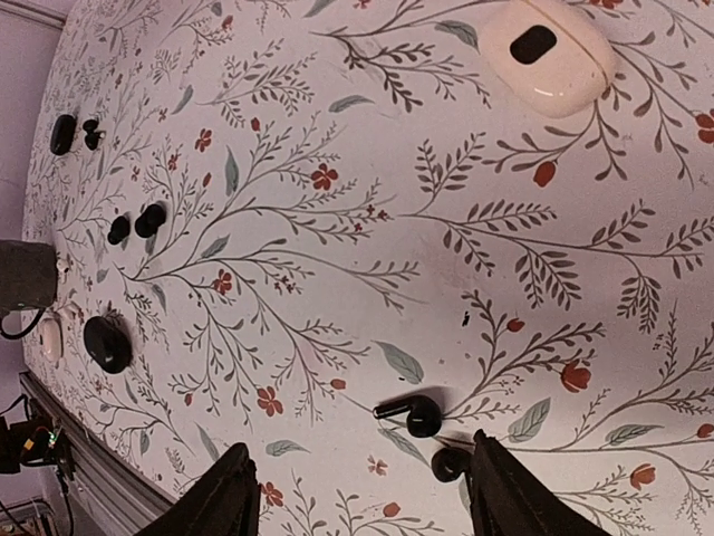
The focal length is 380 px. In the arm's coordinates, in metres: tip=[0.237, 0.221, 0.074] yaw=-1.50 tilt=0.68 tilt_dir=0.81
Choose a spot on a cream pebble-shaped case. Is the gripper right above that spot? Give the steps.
Cream pebble-shaped case: pixel (541, 45)
Going straight down, the gripper lands at: (438, 393)
Gap right in the picture ≈ 0.053 m
Gap up in the picture ≈ 0.131 m
Picture right, in the arm's axes = (cos(yaw), sin(yaw)) = (cos(-1.50), sin(-1.50)) = (0.071, -0.997)
Picture up, in the arm's axes = (-sin(yaw), cos(yaw)) = (0.997, 0.071)
Move = gap right · picture right + gap up · picture up = 0.053 · (0.071, -0.997) + 0.131 · (0.997, 0.071) = (0.134, -0.044) m
New position = tip + move = (0.237, 0.221) + (0.134, -0.044) = (0.371, 0.177) m
Distance to move = √(0.134² + (-0.044)²) = 0.141 m
Lined up (within 0.02 m)? 0.141 ≥ 0.02, so no
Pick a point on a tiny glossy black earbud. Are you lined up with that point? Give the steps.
Tiny glossy black earbud: pixel (450, 462)
Going straight down, the gripper lands at: (438, 393)
Gap right in the picture ≈ 0.008 m
Gap up in the picture ≈ -0.028 m
Picture right, in the arm's axes = (cos(yaw), sin(yaw)) = (cos(-1.50), sin(-1.50)) = (0.071, -0.997)
Picture up, in the arm's axes = (-sin(yaw), cos(yaw)) = (0.997, 0.071)
Move = gap right · picture right + gap up · picture up = 0.008 · (0.071, -0.997) + (-0.028) · (0.997, 0.071) = (-0.027, -0.010) m
New position = tip + move = (0.237, 0.221) + (-0.027, -0.010) = (0.210, 0.211) m
Distance to move = √((-0.027)² + (-0.010)²) = 0.029 m
Lined up (within 0.02 m)? 0.029 ≥ 0.02, so no
